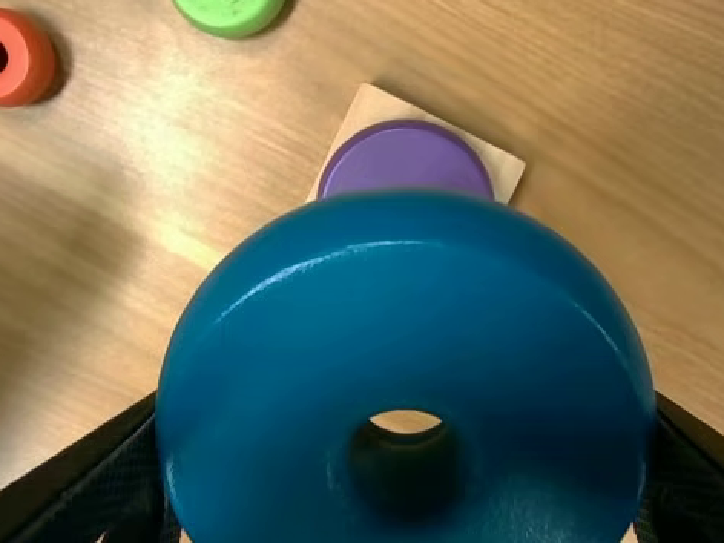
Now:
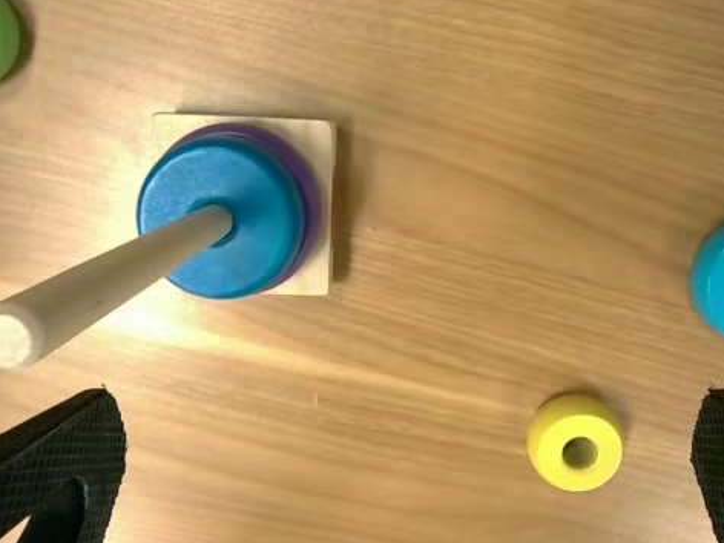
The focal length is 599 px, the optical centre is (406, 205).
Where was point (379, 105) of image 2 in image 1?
[617, 157]
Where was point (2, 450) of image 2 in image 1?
on the gripper
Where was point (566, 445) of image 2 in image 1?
hidden
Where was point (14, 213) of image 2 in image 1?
[219, 170]
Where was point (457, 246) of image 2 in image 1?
[647, 309]
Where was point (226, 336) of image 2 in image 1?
hidden
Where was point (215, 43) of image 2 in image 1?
[477, 56]
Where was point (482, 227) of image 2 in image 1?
[675, 297]
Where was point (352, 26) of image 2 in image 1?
[614, 75]
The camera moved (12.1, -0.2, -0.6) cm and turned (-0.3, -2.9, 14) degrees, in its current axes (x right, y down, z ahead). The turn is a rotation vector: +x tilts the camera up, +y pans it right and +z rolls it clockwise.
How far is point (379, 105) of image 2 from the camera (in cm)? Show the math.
Same point in image 1: (617, 157)
Lens distortion: small
Corrected for the turn = (617, 157) rotated by (0.3, 2.9, -14) degrees = (633, 99)
Disparity in x = 633 - 379 = 254 px
Pixels from centre = 633 - 406 = 227 px
Depth = (focal length * move right - pixels from centre * move ahead) / disparity = (599 * 12.1 - 227 * (-0.6)) / 254 = (7247.9 - (-136.2)) / 254 = 7384.1 / 254 = 29.1 cm
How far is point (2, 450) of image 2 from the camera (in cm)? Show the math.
Same point in image 1: it moves with the camera, so can't triangulate
Depth by eye: about 7.1 cm
